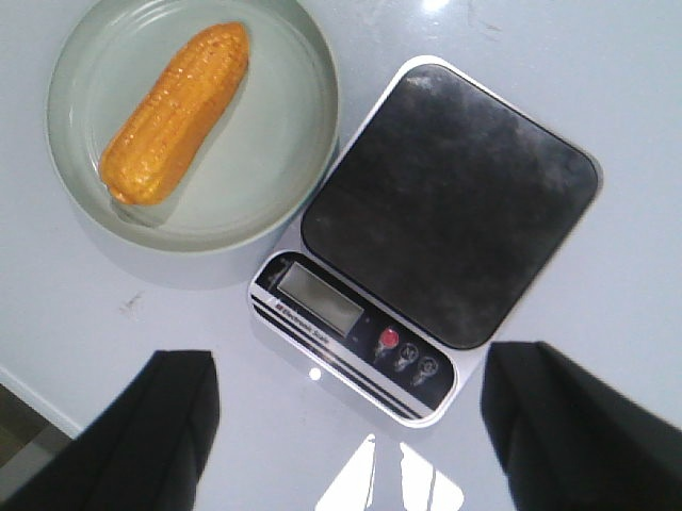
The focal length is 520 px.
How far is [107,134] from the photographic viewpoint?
1.189 feet

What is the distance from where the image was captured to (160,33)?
1.189 feet

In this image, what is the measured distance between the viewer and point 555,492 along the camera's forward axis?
77 mm

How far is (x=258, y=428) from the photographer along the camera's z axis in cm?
35.1

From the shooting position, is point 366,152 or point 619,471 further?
point 366,152

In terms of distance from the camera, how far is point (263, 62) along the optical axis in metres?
0.358

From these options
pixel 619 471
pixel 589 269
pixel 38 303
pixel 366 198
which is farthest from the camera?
pixel 38 303

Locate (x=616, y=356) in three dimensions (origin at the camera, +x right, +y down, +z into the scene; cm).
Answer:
(17.7, 7.2, 33.7)

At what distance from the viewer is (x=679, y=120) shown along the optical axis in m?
0.343

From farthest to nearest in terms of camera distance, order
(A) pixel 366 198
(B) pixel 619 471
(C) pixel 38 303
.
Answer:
1. (C) pixel 38 303
2. (A) pixel 366 198
3. (B) pixel 619 471

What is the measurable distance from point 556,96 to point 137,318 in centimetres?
31.8

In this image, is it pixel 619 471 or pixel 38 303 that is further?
pixel 38 303

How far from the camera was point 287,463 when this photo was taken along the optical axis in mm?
348

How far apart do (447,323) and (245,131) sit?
7.21 inches

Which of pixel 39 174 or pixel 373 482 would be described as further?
pixel 39 174

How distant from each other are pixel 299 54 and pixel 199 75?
0.228 ft

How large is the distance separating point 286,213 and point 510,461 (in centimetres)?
24.5

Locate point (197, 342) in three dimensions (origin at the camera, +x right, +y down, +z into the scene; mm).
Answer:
(-95, 67, 357)

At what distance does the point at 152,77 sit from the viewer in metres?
0.362

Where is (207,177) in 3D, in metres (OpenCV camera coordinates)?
(-0.089, -0.045, 0.357)

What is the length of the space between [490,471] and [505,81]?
254 millimetres

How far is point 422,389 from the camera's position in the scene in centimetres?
32.3

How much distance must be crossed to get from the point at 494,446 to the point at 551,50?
31.7 centimetres
